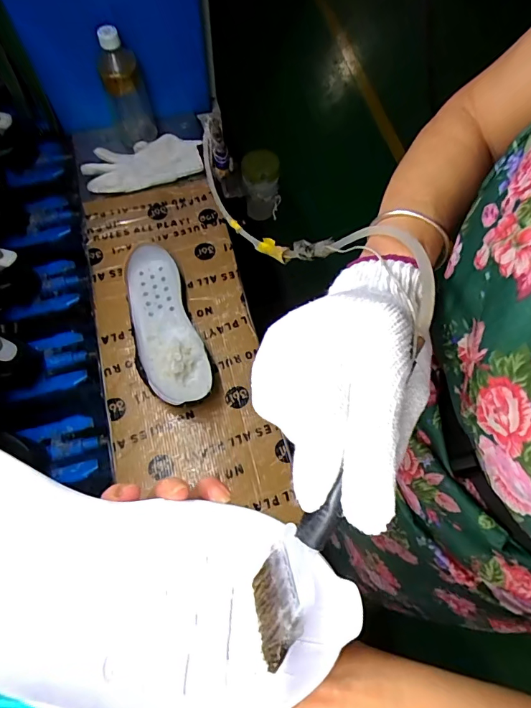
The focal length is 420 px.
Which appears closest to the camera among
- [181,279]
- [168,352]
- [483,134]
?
[483,134]

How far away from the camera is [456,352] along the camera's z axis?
26.8 cm

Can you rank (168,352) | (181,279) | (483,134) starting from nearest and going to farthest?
(483,134), (168,352), (181,279)

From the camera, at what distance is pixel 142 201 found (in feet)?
2.304

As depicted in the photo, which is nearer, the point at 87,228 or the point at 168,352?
the point at 168,352

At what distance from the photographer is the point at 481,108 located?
0.299 m

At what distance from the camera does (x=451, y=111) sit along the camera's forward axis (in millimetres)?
329

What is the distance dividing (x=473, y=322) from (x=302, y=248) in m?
0.220

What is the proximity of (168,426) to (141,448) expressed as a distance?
0.045 metres

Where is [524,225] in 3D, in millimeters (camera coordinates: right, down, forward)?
(122, -61, 200)

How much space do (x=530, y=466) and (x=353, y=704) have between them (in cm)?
15.2

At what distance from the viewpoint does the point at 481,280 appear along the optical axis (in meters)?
0.233

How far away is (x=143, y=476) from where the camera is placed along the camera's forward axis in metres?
0.544

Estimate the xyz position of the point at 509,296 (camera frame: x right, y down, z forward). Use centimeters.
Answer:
(11.9, -2.8, 20.6)

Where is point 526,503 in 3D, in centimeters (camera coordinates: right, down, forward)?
(13.1, 7.5, 21.3)

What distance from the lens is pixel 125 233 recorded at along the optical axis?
2.240 feet

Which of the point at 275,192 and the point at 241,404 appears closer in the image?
the point at 241,404

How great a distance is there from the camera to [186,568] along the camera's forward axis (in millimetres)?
213

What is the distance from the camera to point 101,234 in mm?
675

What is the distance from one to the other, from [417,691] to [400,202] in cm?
30.3

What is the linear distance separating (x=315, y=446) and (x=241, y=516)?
0.226ft

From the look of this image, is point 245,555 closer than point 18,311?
Yes

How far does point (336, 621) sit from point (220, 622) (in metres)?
0.062
